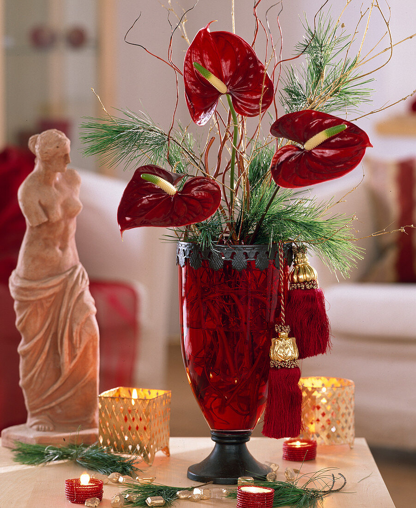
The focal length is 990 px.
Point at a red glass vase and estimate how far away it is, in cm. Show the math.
Pixel: (228, 341)
Edge pixels: (226, 246), (230, 482)
Size in the image = sqrt((230 - 226)**2 + (482 - 246)**2) = 236 px
Actual size ~ 28.5 cm
Distance from the camera = focal length * actual size / size in the image = 990 * 28.5 / 236 = 119.6 cm
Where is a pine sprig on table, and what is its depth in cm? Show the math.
Pixel: (75, 455)
Edge pixels: (11, 450), (135, 463)
Size in the image = sqrt((135 - 11)**2 + (463 - 450)**2) = 125 px
Actual size ~ 16.3 cm
Distance from the camera = focal length * actual size / size in the image = 990 * 16.3 / 125 = 129.1 cm
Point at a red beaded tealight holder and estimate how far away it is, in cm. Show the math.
Pixel: (82, 490)
Edge pixels: (65, 491), (102, 488)
Size in the image = sqrt((102 - 65)**2 + (491 - 488)**2) = 37 px
Actual size ~ 4.3 cm
Distance from the camera = focal length * actual size / size in the image = 990 * 4.3 / 37 = 115.1 cm
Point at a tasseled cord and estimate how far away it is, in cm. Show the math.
Pixel: (283, 381)
Edge pixels: (280, 247), (283, 436)
Size in the image = sqrt((283 - 280)**2 + (436 - 247)**2) = 189 px
Actual size ~ 22.5 cm
Distance from the camera = focal length * actual size / size in the image = 990 * 22.5 / 189 = 117.9 cm
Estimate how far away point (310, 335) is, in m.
1.20
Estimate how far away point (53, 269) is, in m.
1.39
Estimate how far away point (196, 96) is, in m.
1.17
